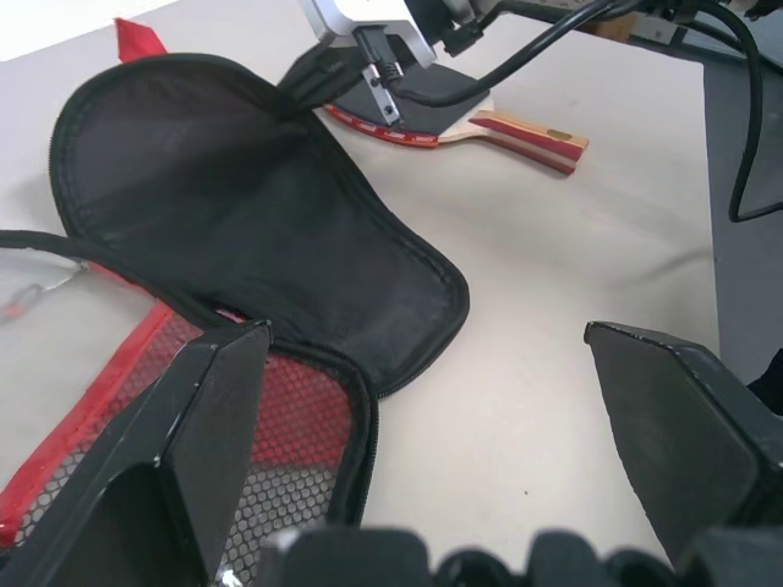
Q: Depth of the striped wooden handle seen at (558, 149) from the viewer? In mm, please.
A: The depth is 386mm.
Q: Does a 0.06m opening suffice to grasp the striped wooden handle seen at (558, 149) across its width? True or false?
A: True
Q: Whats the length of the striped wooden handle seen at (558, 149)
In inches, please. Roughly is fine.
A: around 3in
